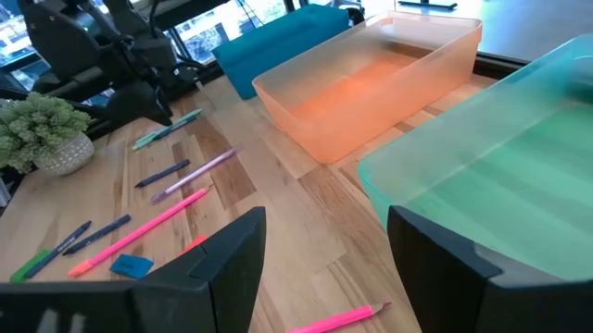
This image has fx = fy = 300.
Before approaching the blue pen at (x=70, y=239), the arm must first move 32 cm left and 17 cm down.
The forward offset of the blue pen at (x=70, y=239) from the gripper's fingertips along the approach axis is 24 cm.
